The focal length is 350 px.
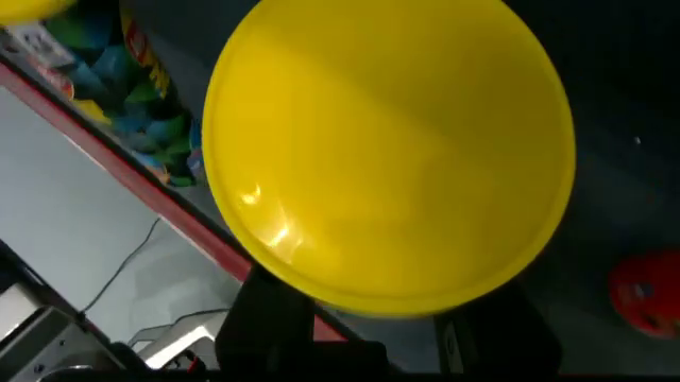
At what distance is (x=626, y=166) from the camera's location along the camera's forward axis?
0.34m

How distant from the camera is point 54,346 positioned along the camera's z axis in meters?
0.43

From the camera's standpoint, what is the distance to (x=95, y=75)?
20.9cm

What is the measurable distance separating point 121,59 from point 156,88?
0.116 ft

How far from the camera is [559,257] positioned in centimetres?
31.7

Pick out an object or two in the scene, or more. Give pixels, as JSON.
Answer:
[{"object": "yellow lid", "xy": [388, 148]}]

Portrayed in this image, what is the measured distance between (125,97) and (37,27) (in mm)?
62

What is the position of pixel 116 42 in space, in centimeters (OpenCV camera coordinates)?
(-13.4, -9.0, 20.7)

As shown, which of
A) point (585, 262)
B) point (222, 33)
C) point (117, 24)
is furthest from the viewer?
point (222, 33)

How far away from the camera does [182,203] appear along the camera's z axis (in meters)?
0.35

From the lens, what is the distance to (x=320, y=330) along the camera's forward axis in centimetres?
29.7

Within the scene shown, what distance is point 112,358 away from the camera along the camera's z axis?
432 mm

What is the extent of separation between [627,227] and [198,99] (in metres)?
0.46

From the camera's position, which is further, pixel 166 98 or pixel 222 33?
pixel 222 33

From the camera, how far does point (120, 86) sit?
0.732ft

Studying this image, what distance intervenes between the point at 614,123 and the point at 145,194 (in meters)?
0.47

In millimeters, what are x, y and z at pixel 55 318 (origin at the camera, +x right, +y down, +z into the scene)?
(-364, 162, 443)

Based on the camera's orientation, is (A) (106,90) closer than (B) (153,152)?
Yes
